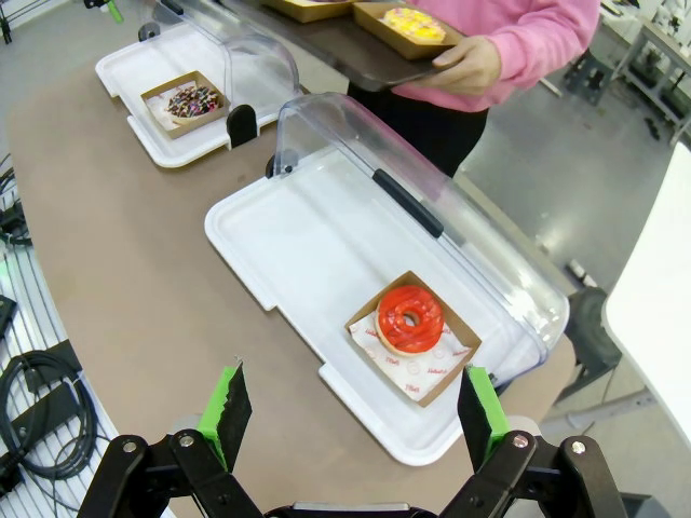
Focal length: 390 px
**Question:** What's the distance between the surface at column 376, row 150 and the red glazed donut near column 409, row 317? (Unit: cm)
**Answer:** That's roughly 22.1 centimetres.

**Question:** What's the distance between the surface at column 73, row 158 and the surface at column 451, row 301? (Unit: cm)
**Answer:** That's roughly 70.4 centimetres.

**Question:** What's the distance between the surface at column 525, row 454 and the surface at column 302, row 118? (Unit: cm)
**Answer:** That's roughly 43.3 centimetres.

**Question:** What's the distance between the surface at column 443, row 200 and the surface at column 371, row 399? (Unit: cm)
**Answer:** That's roughly 25.6 centimetres.

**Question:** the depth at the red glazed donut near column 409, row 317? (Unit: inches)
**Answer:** The camera is 19.9 inches from the red glazed donut near column 409, row 317.

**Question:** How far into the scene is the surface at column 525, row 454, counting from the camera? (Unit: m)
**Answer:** Roughly 0.083 metres from the viewpoint.

